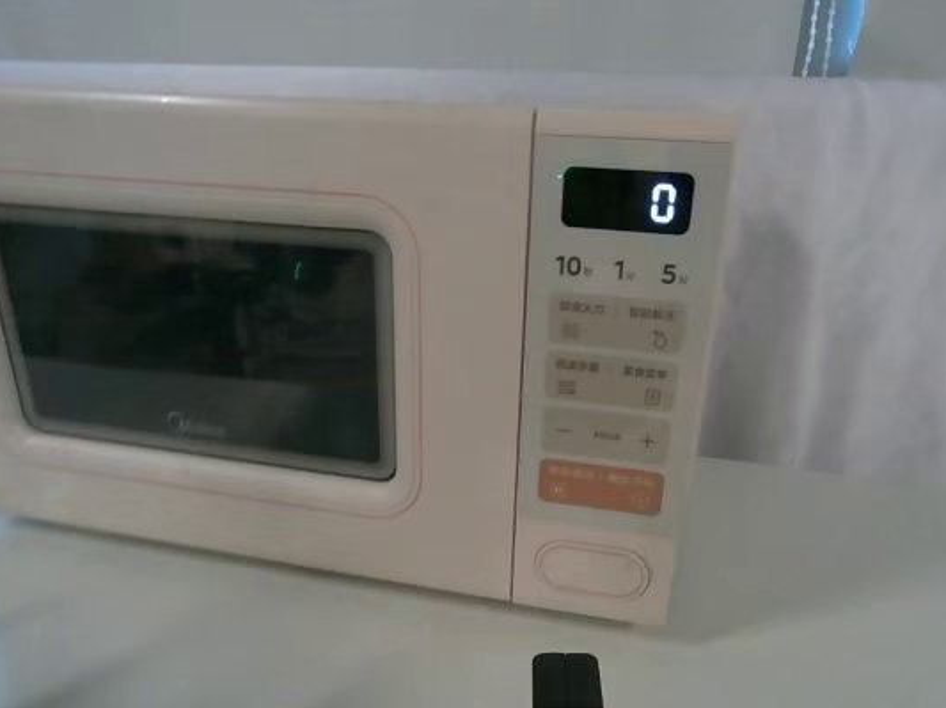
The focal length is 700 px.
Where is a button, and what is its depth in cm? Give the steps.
Position in the image: (588, 570)
Edge pixels: (535, 563), (651, 578)
Apparent size = sqrt((651 - 535)^2 + (578 - 563)^2) = 117 px
True size ≈ 5.9 cm
Distance from the camera = focal length * true size / apparent size = 700 * 5.9 / 117 = 35.3 cm
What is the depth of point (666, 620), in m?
0.36
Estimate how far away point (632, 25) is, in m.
0.76
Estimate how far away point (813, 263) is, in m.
0.61
